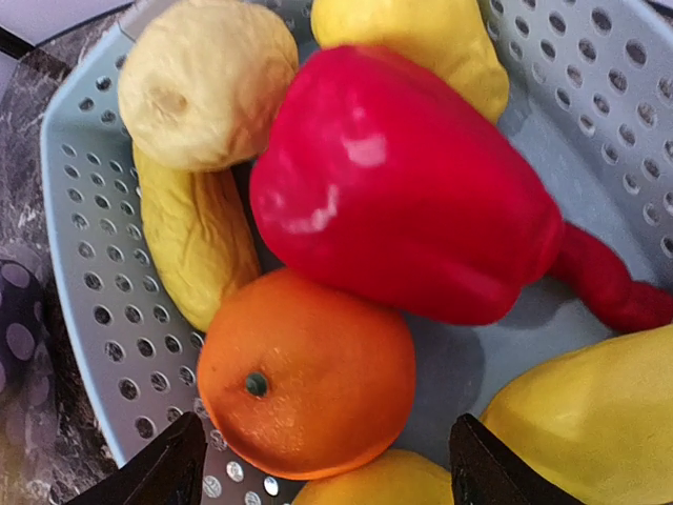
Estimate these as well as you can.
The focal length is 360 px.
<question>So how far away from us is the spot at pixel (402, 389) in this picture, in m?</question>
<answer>That's 0.097 meters.</answer>
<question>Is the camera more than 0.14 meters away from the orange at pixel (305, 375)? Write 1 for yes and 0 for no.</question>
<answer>0</answer>
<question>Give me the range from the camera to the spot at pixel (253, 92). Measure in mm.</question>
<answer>Maybe 108 millimeters.</answer>
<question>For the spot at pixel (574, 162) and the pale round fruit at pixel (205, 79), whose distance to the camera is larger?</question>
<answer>The spot at pixel (574, 162) lies farther out.</answer>
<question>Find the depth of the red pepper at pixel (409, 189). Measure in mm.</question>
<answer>Roughly 80 millimeters.</answer>
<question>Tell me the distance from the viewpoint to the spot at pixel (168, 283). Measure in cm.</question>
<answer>About 13.7 centimeters from the camera.</answer>
